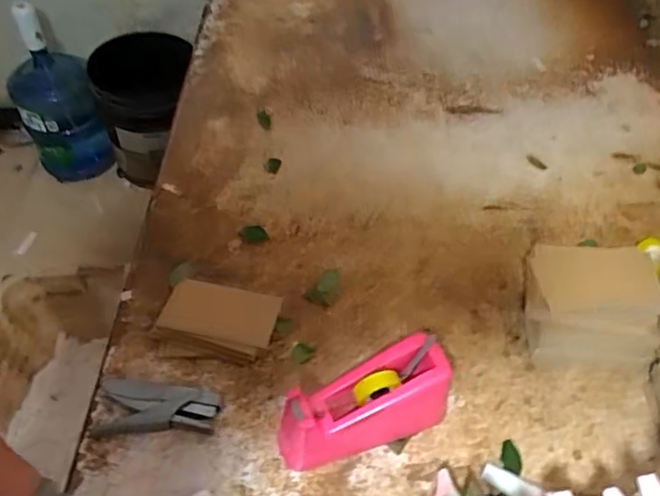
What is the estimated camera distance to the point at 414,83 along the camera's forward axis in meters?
1.101

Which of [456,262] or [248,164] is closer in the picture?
[456,262]

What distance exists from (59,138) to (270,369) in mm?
1459

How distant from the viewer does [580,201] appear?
976 mm

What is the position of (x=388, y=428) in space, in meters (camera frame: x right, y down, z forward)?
(0.067, 0.206, 0.705)

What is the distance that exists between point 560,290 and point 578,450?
19.3 centimetres

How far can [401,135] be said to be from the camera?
1081 mm

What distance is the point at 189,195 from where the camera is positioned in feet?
3.178

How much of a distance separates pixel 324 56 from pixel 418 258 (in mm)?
494

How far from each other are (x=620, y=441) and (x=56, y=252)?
1.840m

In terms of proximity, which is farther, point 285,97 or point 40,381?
point 40,381

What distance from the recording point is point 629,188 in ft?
3.248

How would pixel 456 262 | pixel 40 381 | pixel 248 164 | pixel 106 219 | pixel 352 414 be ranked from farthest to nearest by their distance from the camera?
1. pixel 106 219
2. pixel 40 381
3. pixel 248 164
4. pixel 456 262
5. pixel 352 414

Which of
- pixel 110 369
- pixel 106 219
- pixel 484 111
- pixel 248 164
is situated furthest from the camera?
pixel 106 219

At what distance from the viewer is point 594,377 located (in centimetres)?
78.6

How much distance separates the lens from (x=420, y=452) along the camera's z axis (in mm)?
726

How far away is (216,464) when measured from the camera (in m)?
0.714

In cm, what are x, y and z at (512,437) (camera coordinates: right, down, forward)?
(21.8, 22.6, 73.6)

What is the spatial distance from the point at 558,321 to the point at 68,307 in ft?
3.823

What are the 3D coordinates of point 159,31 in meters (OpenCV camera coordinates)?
(-0.512, -0.649, 1.847)

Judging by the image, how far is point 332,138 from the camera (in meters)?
1.064

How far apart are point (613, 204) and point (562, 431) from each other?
408 mm
